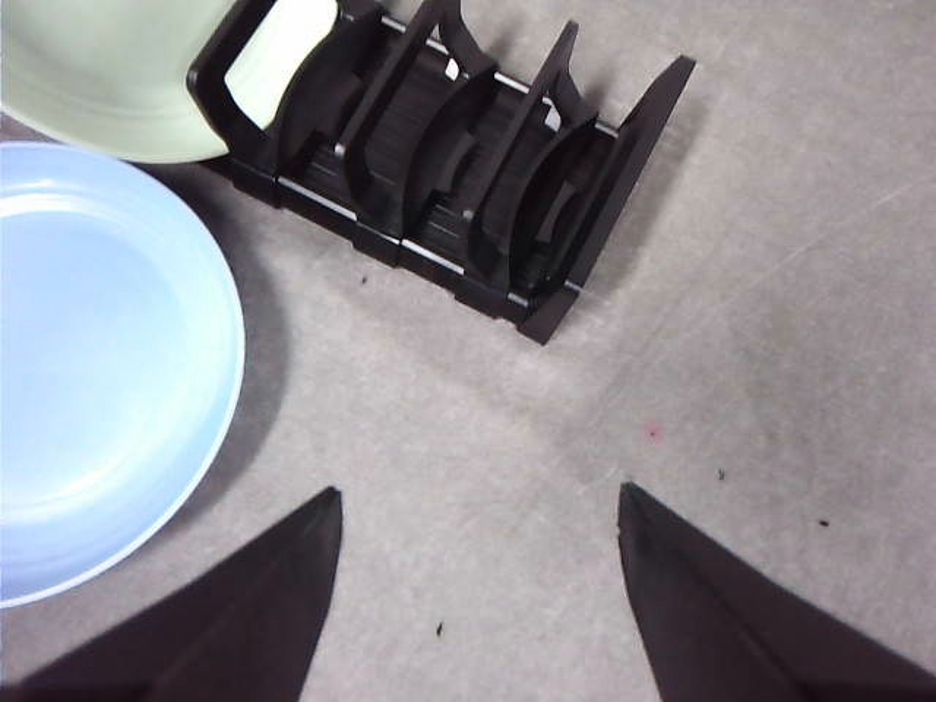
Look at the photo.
[request] How far off is the blue plate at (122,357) from the hand's fingertips, in centimetres? Use a full sentence.
[reply] Measured at the fingertips, my distance to the blue plate is 24.0 cm.
[request] Fingertips to the rack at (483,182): how far, in centimetres? Use a full sentence.
[reply] The distance from the fingertips to the rack is 16.4 cm.
